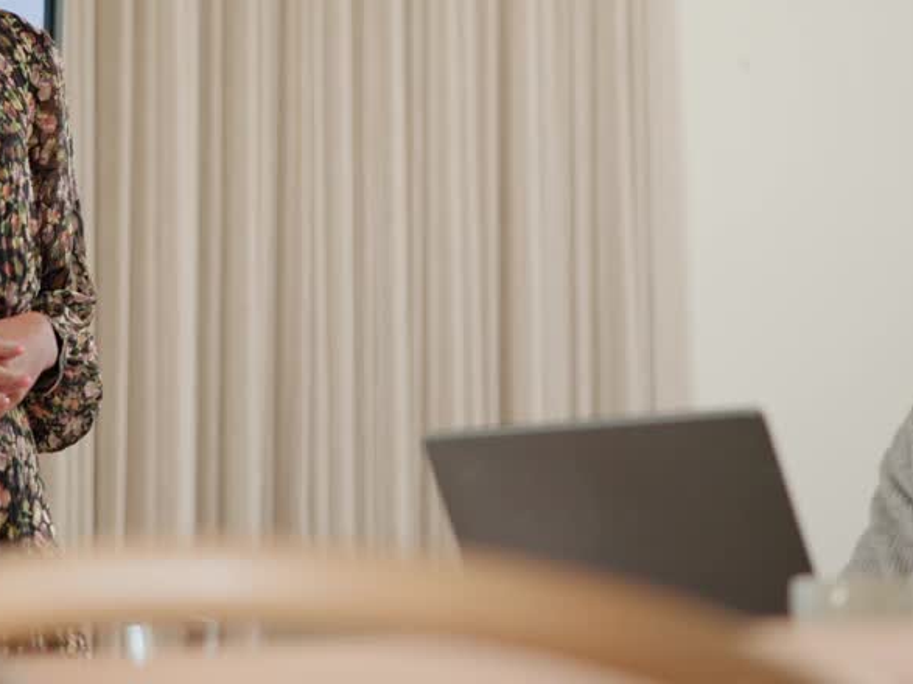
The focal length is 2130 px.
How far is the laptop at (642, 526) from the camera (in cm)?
213.7
